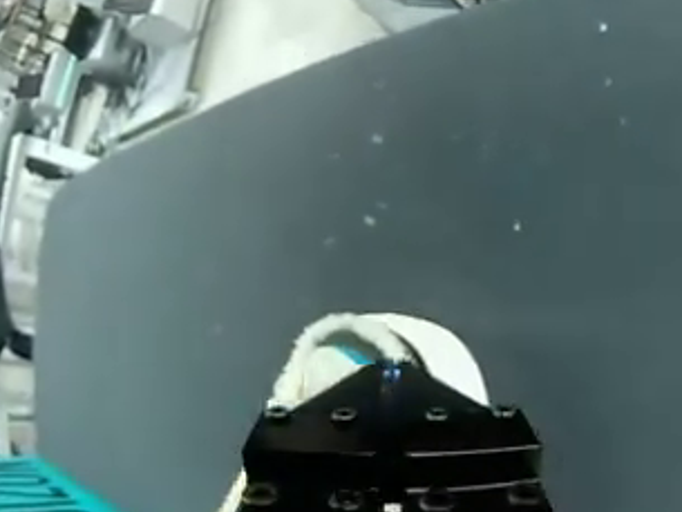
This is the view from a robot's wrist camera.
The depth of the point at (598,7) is 17.4cm.
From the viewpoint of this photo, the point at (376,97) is 24.6cm away.
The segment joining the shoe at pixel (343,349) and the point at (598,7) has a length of 18.9cm.
